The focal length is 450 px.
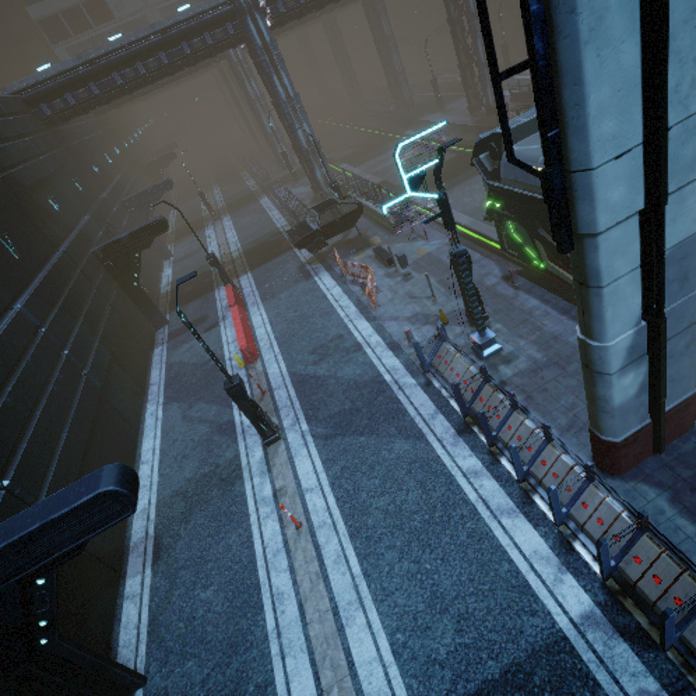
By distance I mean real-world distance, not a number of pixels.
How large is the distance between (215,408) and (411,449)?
822cm

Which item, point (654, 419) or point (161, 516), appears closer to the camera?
point (654, 419)

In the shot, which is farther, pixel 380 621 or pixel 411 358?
pixel 411 358

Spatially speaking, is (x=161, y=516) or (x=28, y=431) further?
(x=161, y=516)

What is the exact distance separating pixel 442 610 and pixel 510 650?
1367 millimetres

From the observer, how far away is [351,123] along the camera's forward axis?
51885 millimetres

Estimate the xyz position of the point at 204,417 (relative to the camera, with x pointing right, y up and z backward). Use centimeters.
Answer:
(-504, -245, -1668)

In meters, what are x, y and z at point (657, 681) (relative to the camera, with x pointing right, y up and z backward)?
(4.63, -4.96, -6.46)

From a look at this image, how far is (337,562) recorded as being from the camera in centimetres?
1016

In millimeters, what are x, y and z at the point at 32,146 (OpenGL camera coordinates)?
(-14869, 9681, -22389)

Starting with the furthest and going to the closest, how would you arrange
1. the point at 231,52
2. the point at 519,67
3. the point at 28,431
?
1. the point at 231,52
2. the point at 28,431
3. the point at 519,67

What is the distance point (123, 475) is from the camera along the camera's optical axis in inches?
296

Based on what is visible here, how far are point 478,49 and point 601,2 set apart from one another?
101 ft

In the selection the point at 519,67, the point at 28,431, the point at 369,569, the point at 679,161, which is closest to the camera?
the point at 519,67

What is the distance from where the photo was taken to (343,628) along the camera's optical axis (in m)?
9.08

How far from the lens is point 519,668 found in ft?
24.0

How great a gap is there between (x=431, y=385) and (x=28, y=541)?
9499mm

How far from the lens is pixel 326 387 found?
49.5 ft

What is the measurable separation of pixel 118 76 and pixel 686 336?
28989mm

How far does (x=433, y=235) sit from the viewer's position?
20.5 metres

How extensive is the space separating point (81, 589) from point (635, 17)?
573 inches

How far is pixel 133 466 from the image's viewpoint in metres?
16.0

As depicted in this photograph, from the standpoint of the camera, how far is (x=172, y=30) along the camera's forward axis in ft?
87.6
